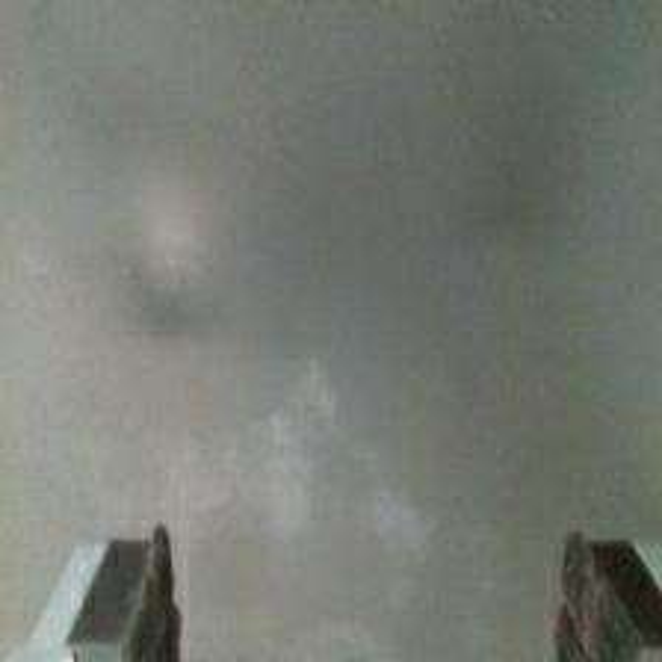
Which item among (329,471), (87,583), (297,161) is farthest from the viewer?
(329,471)

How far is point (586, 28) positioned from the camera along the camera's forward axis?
0.092 m

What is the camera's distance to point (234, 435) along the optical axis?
10.6 cm

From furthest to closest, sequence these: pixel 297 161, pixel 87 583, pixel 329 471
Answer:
pixel 329 471 > pixel 297 161 > pixel 87 583

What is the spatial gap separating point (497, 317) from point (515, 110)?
0.087 ft

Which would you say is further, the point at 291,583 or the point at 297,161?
the point at 291,583

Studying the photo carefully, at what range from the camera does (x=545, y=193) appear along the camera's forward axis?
10.0 cm

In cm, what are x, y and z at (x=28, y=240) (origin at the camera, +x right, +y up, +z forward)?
(-5.9, 0.9, 8.9)

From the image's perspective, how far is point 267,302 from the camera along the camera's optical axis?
99mm

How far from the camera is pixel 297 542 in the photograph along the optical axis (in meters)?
0.117

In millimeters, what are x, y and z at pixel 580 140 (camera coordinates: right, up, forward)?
(51, 22, 98)

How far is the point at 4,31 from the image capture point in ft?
0.261

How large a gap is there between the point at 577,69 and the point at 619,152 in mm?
16

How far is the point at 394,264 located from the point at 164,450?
0.185 ft

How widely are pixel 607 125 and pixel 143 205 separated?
95 mm

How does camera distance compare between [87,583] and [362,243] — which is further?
[362,243]

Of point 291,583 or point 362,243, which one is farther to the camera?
point 291,583

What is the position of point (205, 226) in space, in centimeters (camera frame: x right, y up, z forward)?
(-2.6, 1.1, 9.3)

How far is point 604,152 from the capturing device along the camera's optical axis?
10.0cm

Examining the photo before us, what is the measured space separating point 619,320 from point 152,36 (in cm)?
10.8

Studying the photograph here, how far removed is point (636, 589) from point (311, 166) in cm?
6.8

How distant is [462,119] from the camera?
94mm

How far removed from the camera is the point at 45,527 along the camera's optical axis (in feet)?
0.350
